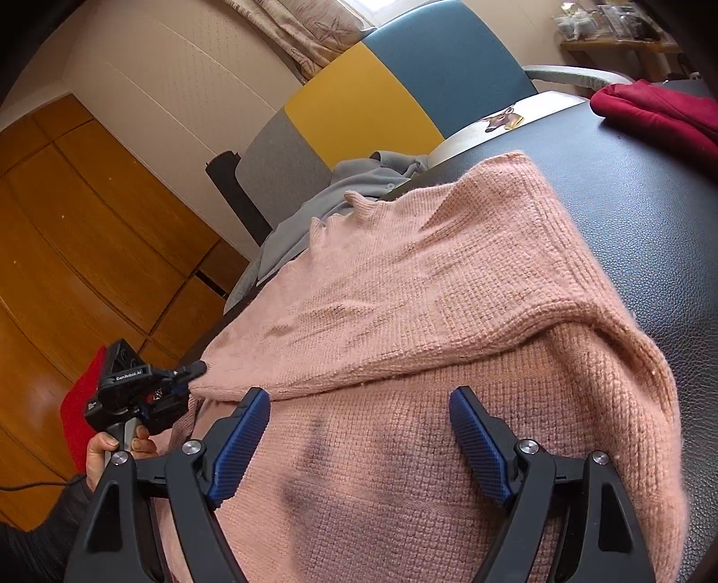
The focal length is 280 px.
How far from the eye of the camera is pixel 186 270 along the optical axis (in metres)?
1.204

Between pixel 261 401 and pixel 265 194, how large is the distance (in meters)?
1.070

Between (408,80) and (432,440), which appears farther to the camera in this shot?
(408,80)

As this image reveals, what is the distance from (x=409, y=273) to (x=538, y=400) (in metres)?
0.128

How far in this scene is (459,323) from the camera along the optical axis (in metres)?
0.135

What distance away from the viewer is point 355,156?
792 mm

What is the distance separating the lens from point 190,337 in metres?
1.108

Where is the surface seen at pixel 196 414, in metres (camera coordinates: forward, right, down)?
(0.325, -0.228, 0.141)

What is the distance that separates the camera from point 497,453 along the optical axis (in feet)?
0.231

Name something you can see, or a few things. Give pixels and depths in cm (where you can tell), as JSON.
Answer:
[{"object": "pink sweater", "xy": [449, 314], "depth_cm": 14.4}, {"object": "bench", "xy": [651, 202]}]

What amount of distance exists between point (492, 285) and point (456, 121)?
777 mm

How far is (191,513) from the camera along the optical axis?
0.045m

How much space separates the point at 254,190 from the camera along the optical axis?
3.254 ft

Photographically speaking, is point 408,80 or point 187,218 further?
point 187,218

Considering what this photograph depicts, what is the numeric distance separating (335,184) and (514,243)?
0.706 meters

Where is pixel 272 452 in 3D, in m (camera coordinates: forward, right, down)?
(0.172, -0.061, 0.098)

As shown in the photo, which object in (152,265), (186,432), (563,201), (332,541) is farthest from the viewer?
(152,265)

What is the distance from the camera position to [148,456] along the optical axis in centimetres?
21.7
